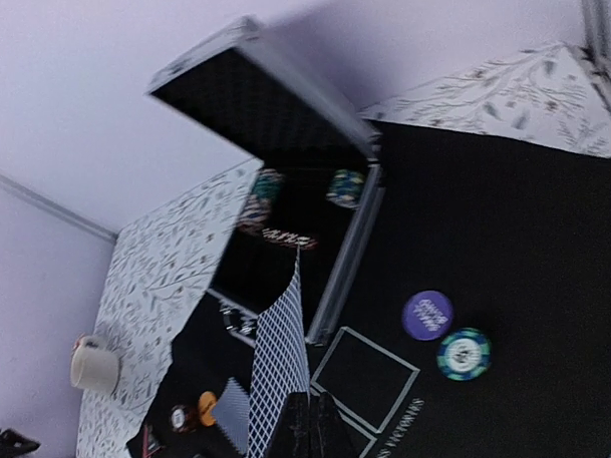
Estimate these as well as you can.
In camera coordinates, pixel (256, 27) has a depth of 235 mm.
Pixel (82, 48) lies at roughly 377 mm from the camera.
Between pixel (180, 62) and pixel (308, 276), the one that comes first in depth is pixel (180, 62).
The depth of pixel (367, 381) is 300 mm.
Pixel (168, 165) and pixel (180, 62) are 377 mm apart.
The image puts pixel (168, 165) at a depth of 634 mm.
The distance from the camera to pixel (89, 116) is 506 mm.
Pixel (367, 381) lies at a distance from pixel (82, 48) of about 566 mm.
